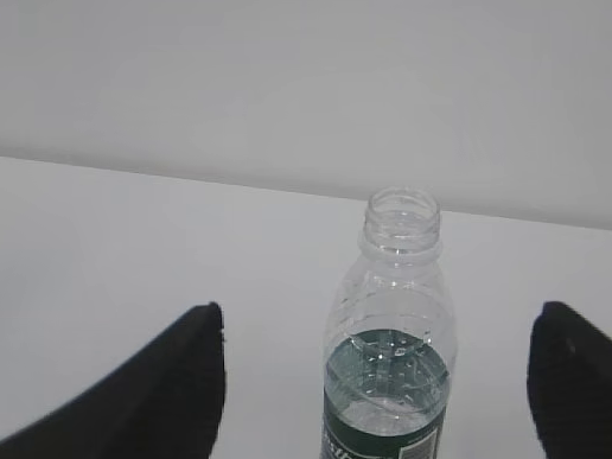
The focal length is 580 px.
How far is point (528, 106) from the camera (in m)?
0.522
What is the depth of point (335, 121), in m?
0.553
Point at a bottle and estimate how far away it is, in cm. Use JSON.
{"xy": [390, 344], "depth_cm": 23.4}
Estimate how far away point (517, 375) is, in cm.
37.9
